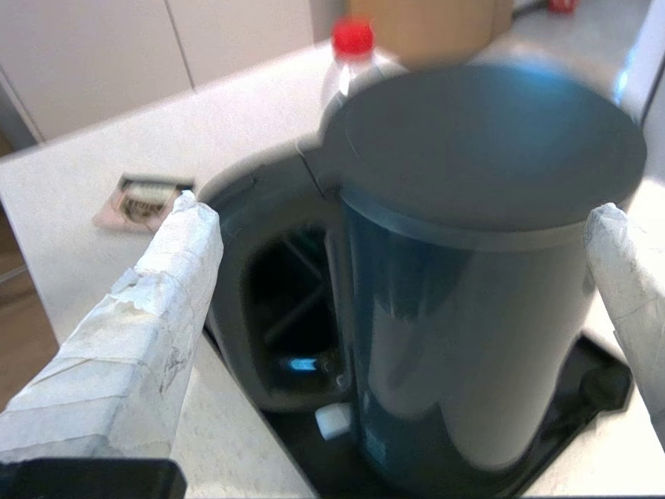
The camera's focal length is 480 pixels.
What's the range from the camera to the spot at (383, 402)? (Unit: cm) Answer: 23.8 cm
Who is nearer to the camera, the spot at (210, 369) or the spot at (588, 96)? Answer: the spot at (588, 96)
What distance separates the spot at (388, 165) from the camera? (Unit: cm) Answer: 16.5 cm
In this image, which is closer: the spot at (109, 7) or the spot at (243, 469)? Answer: the spot at (243, 469)
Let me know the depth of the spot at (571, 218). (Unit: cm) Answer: 13.9 cm
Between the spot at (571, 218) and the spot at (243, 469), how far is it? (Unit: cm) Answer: 29.4 cm
